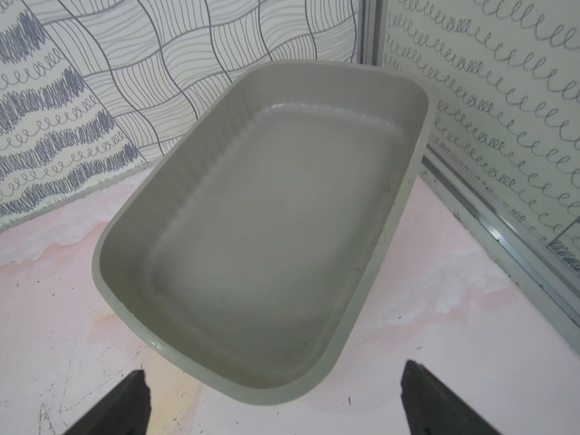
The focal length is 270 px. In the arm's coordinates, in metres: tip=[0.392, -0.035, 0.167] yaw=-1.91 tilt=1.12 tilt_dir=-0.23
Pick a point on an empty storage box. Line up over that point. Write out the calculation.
Empty storage box: pixel (268, 243)
Going straight down, the gripper lands at: (314, 417)
Gap right in the picture ≈ -0.038 m
Gap up in the picture ≈ 0.153 m
Picture right, in the arm's axes = (cos(yaw), sin(yaw)) = (cos(-1.91), sin(-1.91)) = (-0.333, -0.943)
Picture up, in the arm's axes = (-sin(yaw), cos(yaw)) = (0.943, -0.333)
Move = gap right × picture right + gap up × picture up = -0.038 × (-0.333, -0.943) + 0.153 × (0.943, -0.333) = (0.157, -0.015) m
New position = tip + move = (0.392, -0.035) + (0.157, -0.015) = (0.549, -0.050) m
Distance to move = √(0.157² + (-0.015)²) = 0.158 m
Lined up before the move (within 0.02 m)? 0.158 ≥ 0.02, so no
